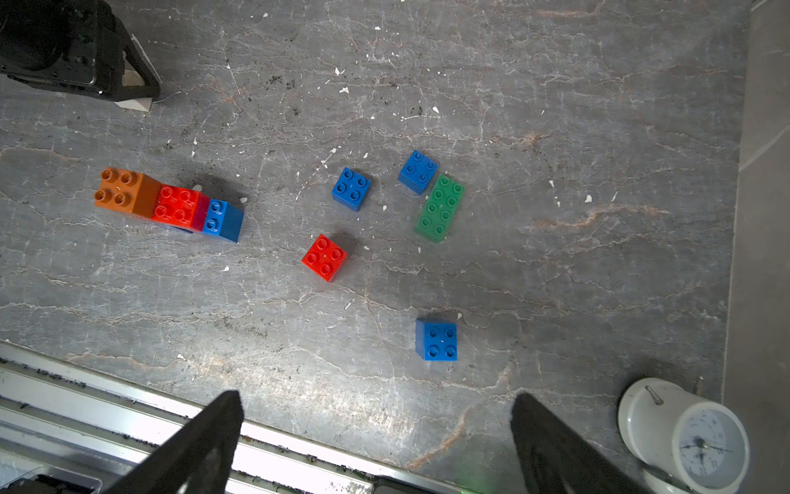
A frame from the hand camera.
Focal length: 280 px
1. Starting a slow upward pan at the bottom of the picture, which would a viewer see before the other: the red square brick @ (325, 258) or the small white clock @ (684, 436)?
the small white clock
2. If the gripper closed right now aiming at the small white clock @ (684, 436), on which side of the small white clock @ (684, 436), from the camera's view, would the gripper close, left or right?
left
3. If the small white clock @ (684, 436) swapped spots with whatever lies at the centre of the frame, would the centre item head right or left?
right
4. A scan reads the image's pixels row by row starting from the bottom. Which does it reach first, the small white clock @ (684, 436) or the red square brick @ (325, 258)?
the small white clock
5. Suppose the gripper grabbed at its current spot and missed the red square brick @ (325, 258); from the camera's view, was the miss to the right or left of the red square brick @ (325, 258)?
right
